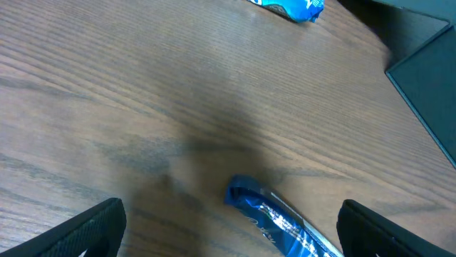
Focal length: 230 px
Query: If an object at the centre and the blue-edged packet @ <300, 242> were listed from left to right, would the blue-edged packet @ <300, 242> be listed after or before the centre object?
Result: After
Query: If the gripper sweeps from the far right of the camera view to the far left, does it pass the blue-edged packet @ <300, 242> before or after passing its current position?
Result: Before
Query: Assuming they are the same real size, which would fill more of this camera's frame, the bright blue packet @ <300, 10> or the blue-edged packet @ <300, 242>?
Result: The blue-edged packet
